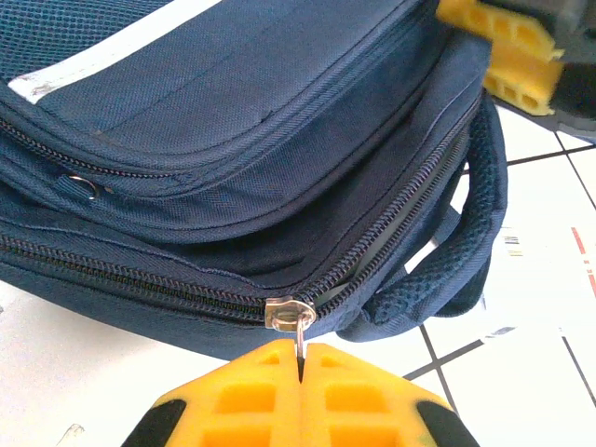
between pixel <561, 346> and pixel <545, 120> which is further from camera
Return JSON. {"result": "pixel <561, 346>"}
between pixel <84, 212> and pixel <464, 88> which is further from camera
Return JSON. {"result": "pixel <464, 88>"}
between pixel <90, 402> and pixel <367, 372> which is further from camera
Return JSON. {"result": "pixel <90, 402>"}
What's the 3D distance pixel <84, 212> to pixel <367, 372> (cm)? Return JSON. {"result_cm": 11.1}
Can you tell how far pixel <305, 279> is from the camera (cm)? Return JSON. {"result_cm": 12.0}
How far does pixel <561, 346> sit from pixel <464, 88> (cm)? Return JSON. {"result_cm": 17.5}
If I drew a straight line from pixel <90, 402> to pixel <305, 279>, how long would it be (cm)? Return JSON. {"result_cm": 9.4}
